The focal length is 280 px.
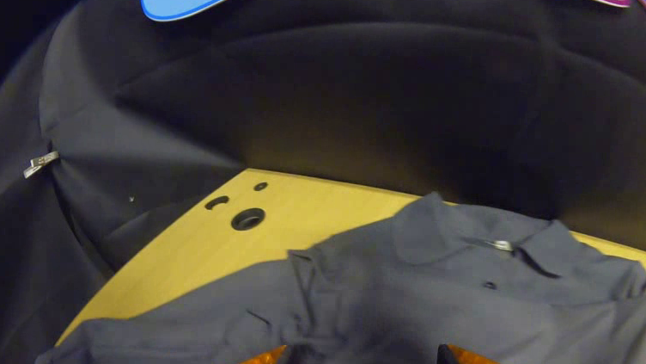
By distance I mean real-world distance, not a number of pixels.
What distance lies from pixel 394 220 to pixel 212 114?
0.988 feet

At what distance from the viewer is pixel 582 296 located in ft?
0.492

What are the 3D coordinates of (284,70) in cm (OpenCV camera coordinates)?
(-4.6, -14.2, 28.3)

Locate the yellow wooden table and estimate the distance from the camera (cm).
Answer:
(191, 263), 32.8 cm

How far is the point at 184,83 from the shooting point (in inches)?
12.75

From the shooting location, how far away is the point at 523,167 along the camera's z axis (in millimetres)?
234

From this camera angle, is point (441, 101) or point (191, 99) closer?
point (441, 101)

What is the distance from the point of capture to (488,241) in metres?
0.235

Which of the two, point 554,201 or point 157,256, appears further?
point 157,256

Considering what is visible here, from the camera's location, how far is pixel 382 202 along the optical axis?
354 mm

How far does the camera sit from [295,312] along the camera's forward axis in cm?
21.1

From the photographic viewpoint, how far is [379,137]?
0.309m

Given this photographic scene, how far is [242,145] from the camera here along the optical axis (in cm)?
42.7

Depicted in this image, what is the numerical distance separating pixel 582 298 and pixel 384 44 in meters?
0.322

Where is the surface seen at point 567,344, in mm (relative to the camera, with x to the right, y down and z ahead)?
(195, 137, 116)

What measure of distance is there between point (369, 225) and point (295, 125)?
0.175 meters

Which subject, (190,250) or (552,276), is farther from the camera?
(190,250)

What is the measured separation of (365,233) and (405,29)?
0.756 feet
